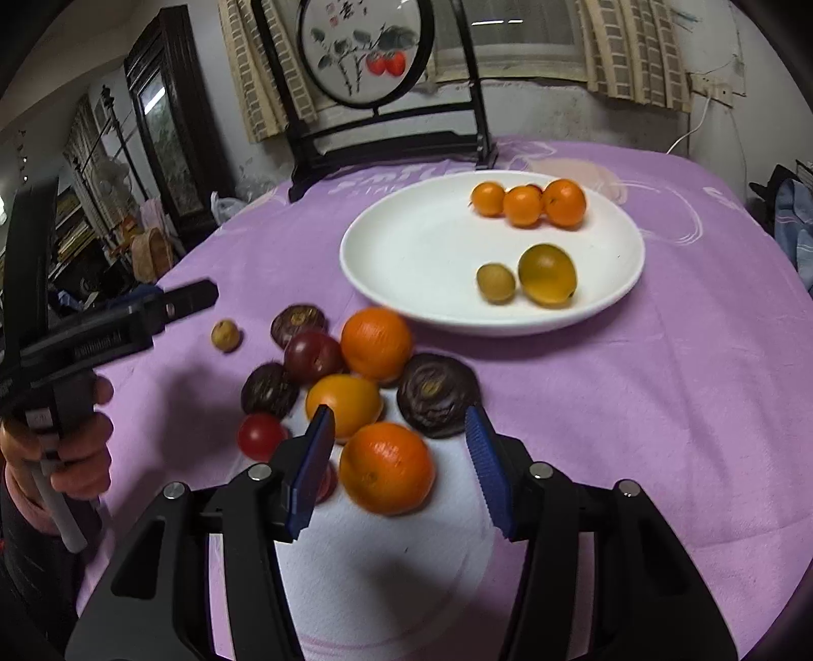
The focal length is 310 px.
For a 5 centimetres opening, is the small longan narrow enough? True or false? True.
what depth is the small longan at 19.2 centimetres.
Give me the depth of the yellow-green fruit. 17.4 centimetres.
